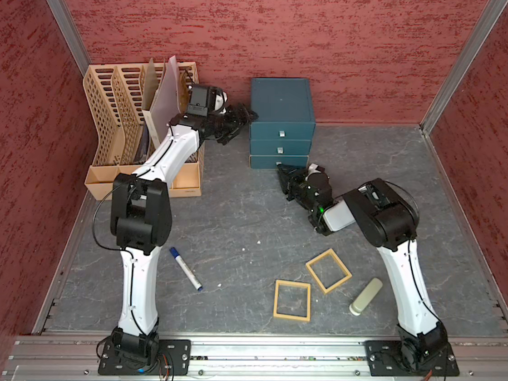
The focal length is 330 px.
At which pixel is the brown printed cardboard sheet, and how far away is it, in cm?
(149, 75), 98.7 cm
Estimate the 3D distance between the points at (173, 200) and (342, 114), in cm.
69.0
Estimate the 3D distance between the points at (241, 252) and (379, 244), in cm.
41.5
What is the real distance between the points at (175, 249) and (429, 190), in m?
0.813
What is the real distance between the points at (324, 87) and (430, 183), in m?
0.473
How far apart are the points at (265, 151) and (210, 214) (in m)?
0.255
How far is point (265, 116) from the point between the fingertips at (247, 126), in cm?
6.2
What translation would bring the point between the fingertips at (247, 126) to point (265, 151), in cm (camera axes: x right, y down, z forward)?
5.4, 7.4, 5.3
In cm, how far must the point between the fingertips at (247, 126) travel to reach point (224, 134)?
11.5
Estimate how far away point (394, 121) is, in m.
1.271
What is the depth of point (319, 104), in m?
1.202
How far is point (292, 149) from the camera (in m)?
1.013
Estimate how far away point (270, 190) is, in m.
1.052
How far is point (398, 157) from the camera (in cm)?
114.0
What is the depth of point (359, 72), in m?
1.098
